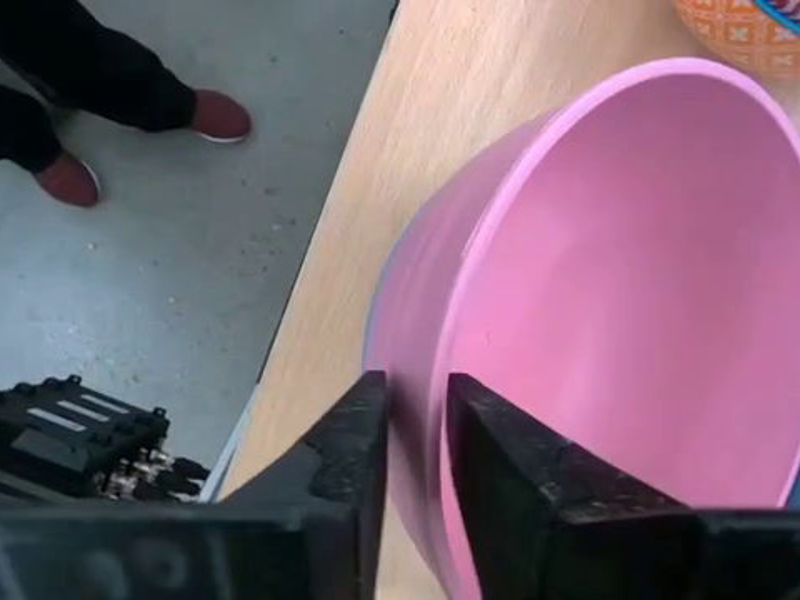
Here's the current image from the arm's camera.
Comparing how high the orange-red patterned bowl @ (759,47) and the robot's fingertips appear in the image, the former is higher.
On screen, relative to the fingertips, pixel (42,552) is lower.
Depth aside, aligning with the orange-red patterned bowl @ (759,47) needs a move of 13 centimeters right and 7 centimeters up.
